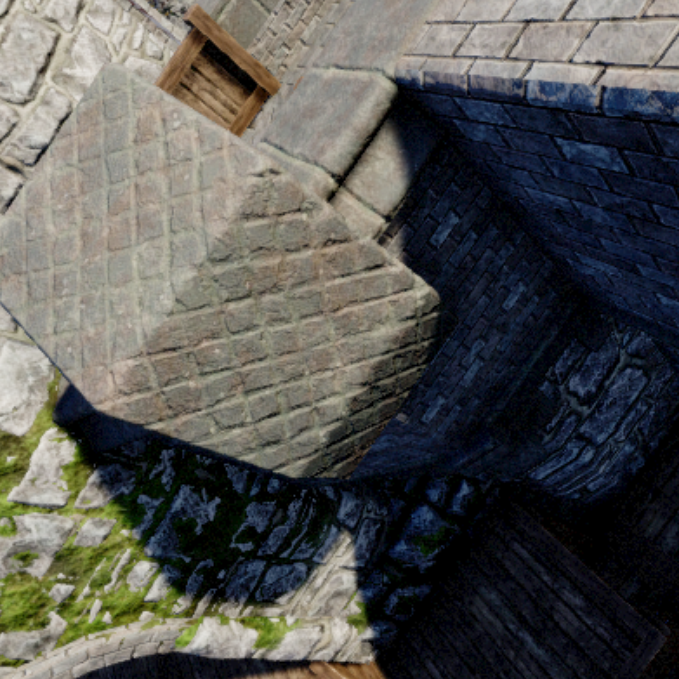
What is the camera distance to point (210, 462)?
536cm

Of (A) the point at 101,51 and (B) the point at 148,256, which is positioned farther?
(A) the point at 101,51

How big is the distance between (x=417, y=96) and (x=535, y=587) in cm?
552

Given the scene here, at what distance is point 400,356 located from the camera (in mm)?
3346

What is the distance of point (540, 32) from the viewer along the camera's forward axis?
232cm

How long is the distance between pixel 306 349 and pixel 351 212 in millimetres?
924

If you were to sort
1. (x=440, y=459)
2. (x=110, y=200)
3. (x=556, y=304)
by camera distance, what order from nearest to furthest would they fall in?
(x=110, y=200)
(x=556, y=304)
(x=440, y=459)

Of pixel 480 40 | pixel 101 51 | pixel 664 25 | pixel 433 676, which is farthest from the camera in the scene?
pixel 101 51

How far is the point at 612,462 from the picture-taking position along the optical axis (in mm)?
7192

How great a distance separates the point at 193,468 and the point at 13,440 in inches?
56.9

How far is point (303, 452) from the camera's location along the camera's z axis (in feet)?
10.5

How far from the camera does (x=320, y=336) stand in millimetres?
2922

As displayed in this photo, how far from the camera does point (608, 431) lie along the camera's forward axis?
6799 mm

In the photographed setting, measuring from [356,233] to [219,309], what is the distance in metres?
0.76

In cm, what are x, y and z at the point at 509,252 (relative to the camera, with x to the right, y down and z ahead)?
(128, -64, 402)

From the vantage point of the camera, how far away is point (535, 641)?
5.89 meters

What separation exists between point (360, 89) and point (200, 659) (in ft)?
29.1

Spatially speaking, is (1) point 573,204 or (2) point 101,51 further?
(2) point 101,51

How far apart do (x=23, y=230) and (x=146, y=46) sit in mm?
7572

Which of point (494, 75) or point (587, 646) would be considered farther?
point (587, 646)

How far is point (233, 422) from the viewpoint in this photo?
9.51 feet

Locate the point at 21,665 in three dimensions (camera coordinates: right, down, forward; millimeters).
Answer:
(-2720, 2849, 5145)

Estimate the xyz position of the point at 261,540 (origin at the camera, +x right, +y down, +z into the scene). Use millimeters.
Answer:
(-772, 2095, 5854)
